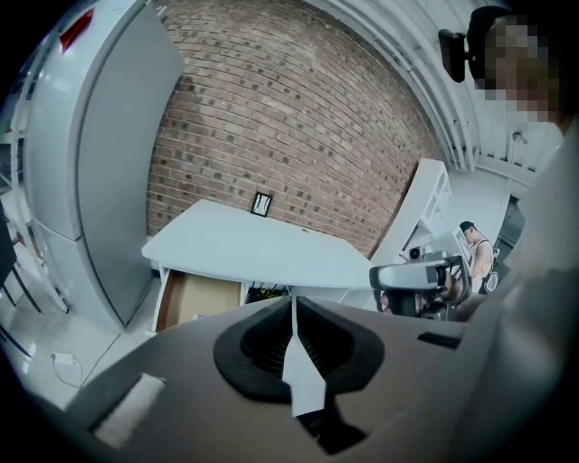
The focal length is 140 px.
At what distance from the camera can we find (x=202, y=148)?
658mm

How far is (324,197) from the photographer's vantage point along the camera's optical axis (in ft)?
3.390

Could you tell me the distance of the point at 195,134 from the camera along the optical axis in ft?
1.995

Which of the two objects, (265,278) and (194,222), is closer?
(265,278)

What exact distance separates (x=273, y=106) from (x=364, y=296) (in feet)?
4.581

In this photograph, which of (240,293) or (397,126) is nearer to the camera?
(240,293)

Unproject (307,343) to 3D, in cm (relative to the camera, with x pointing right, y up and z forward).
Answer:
(1.2, -9.2, 9.0)

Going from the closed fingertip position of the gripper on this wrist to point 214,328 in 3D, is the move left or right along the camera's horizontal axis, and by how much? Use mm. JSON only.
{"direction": "left", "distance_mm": 48}

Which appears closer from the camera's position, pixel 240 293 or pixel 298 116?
pixel 240 293

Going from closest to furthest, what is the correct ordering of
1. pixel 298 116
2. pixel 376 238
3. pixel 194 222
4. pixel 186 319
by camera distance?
1. pixel 186 319
2. pixel 194 222
3. pixel 298 116
4. pixel 376 238

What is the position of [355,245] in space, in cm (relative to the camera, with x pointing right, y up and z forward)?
(68.5, -18.2, 138.1)

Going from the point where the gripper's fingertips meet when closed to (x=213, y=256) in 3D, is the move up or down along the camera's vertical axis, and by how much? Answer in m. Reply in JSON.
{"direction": "down", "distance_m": 0.035}

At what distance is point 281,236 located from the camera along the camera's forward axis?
2.493ft

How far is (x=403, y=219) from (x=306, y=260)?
4.275ft

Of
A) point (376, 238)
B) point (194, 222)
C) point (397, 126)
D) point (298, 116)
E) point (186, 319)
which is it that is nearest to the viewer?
point (186, 319)

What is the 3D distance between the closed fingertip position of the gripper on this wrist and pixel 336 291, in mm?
733

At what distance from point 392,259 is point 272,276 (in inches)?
54.86

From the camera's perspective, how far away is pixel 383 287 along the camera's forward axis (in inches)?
4.74

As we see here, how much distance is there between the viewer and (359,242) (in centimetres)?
138.0

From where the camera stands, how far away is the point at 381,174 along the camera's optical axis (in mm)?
1098

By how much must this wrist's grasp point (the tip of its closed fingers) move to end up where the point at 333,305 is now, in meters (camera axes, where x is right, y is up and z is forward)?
(0.021, -0.001, -0.023)

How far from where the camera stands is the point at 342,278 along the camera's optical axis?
0.580 meters

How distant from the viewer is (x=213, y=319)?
6.4 centimetres

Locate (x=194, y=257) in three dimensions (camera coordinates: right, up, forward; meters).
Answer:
(-0.289, -0.086, 0.353)

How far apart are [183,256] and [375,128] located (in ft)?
4.865

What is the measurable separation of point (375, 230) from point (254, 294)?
4.633ft

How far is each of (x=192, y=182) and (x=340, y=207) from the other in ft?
3.660
